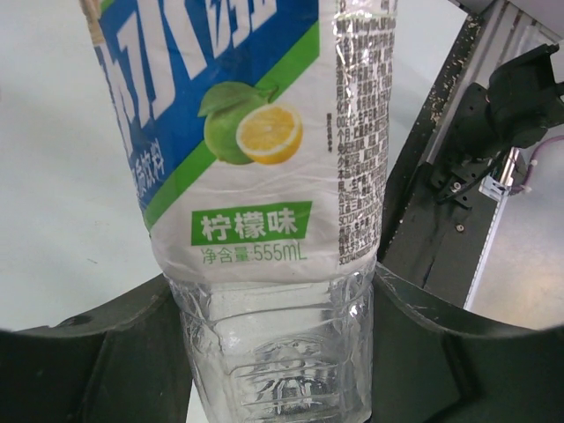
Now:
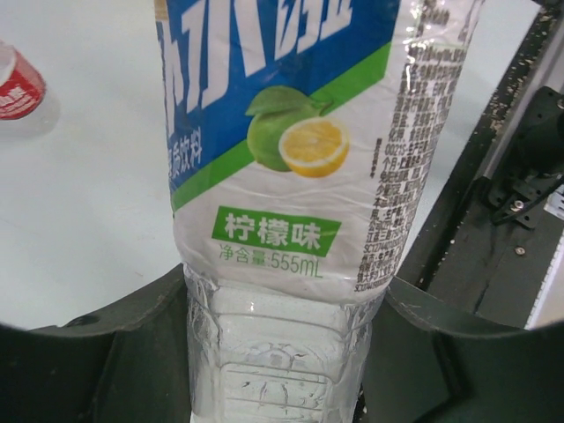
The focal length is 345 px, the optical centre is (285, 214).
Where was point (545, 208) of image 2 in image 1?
[480, 190]
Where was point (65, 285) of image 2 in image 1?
[11, 277]
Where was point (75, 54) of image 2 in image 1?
[17, 37]
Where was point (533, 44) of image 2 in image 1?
[463, 47]
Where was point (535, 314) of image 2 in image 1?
[475, 284]
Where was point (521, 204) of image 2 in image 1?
[459, 186]
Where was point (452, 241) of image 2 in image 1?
[401, 221]
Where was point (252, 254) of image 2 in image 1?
moved
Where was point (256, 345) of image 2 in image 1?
moved
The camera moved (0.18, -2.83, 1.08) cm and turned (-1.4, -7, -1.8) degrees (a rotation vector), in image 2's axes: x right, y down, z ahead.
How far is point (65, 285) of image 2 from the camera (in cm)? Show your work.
Same point in image 1: (11, 277)
Lens distortion: small
With the camera's turn undone = (11, 277) rotated by (1.4, 7, 1.8) degrees = (73, 256)
Disparity in y = 256 - 285 = -29 px
Pixels from centre = 256 - 214 = 42 px
Depth = (focal length * move down - pixels from centre * move ahead) / disparity = (345 * (-2.83) - 42 * 1.08) / (-29) = (-976.35 - 45.36) / (-29) = -1021.71 / (-29) = 35.2 cm
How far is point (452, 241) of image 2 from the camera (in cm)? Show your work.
Same point in image 1: (401, 221)
Lens distortion: small
With the camera's turn undone = (401, 221) rotated by (1.4, 7, 1.8) degrees = (450, 217)
Disparity in y = 217 - 241 = -24 px
Pixels from centre = 217 - 214 = 3 px
Depth = (focal length * move down - pixels from centre * move ahead) / disparity = (345 * (-2.83) - 3 * 1.08) / (-24) = (-976.35 - 3.24) / (-24) = -979.59 / (-24) = 40.8 cm
